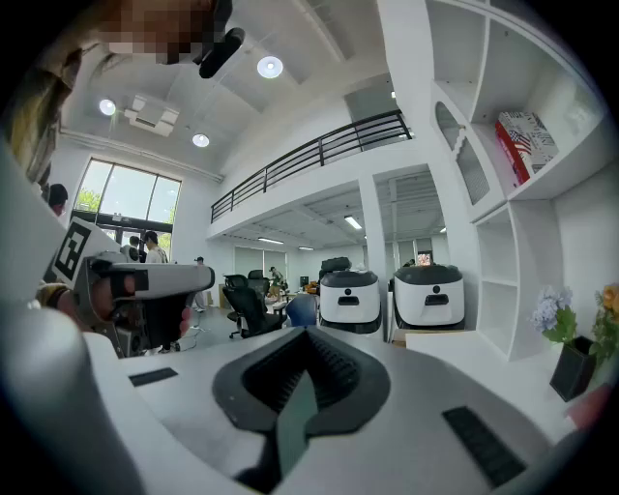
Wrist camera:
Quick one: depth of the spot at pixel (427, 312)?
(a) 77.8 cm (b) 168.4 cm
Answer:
a
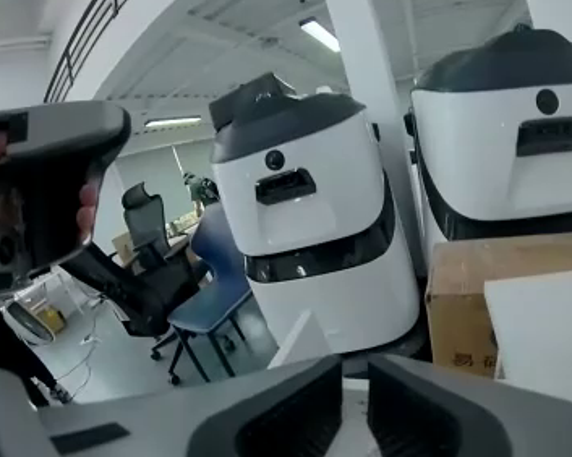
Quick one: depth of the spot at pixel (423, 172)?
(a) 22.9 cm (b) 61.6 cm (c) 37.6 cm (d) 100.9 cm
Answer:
b
